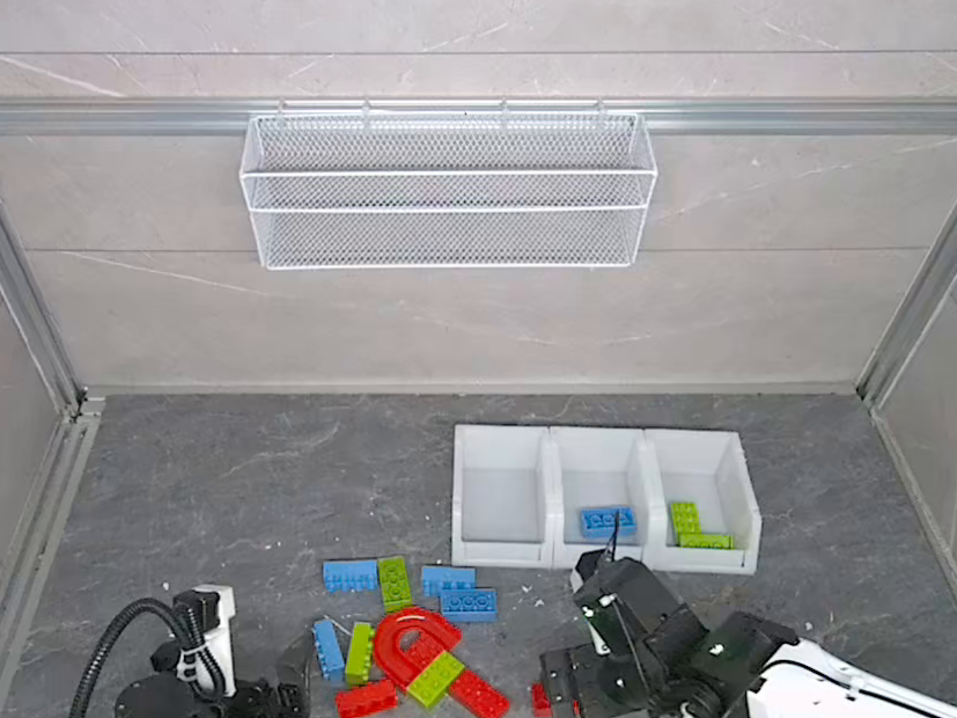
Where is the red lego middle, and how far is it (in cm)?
(487, 703), 91.5 cm
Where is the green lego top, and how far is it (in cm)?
(394, 572), 101.7 cm
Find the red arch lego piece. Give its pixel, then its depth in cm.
(406, 643), 97.2 cm
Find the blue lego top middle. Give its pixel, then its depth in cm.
(434, 579), 99.6 cm
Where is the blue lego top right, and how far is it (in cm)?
(463, 606), 98.7 cm
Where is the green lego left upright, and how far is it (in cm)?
(360, 657), 93.8 cm
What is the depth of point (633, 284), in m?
1.13
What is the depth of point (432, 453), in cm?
116.4
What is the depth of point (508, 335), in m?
1.19
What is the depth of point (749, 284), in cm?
113.3
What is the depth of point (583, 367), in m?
1.25
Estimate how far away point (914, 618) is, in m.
1.00
